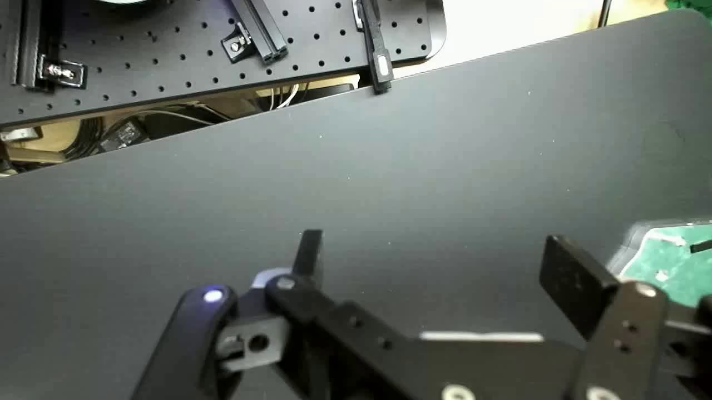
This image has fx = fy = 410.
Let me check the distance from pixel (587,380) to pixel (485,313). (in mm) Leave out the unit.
477
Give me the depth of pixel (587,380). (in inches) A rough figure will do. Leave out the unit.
3
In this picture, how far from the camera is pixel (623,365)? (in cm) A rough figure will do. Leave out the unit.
8
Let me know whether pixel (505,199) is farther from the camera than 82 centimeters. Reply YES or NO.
NO
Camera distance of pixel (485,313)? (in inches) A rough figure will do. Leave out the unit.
20
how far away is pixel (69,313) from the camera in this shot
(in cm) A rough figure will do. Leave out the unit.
48
